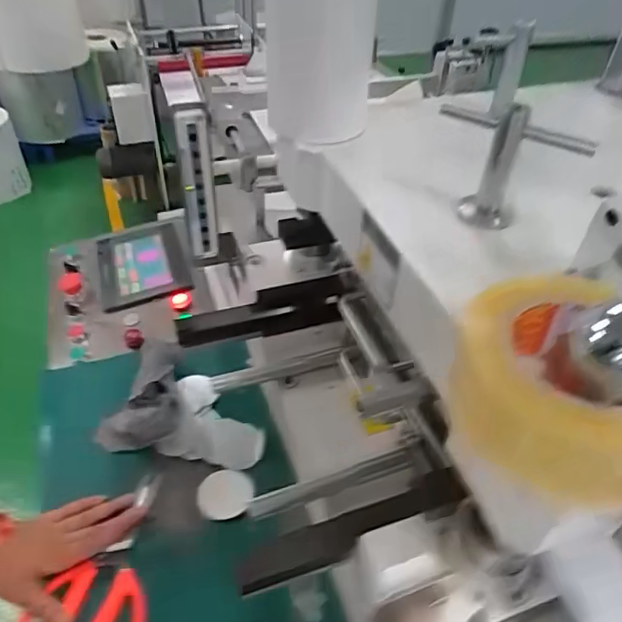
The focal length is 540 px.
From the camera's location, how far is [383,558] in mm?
453

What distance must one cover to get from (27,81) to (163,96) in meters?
0.692

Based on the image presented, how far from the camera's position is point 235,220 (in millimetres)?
828

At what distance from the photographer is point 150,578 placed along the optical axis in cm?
55.2

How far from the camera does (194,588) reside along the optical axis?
53.9 cm

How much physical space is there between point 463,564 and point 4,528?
16.84 inches

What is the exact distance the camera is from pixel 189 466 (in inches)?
25.49

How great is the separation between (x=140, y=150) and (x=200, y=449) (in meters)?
1.910

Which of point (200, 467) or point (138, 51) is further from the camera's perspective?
point (138, 51)

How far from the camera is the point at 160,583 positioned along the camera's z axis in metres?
0.547

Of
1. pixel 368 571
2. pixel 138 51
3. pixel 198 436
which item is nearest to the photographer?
pixel 368 571

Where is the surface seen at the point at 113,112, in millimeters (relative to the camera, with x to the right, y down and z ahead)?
(-782, -785, 2122)

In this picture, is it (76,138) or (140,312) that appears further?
(76,138)

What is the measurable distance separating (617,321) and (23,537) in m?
0.560

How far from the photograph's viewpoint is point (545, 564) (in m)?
0.410

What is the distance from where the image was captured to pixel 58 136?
95.79 inches

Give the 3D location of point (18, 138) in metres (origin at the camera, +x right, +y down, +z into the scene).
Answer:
(-1.362, -0.801, 2.499)

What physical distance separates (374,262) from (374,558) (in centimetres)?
25.1

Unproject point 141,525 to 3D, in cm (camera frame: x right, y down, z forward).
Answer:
(-18.7, 23.7, 59.2)

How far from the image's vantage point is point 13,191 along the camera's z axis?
2.504 metres

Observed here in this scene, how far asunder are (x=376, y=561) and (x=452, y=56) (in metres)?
0.819

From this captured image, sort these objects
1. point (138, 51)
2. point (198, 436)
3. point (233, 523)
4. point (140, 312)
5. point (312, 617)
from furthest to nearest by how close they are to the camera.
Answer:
point (138, 51), point (140, 312), point (198, 436), point (233, 523), point (312, 617)

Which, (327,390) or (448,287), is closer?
(448,287)
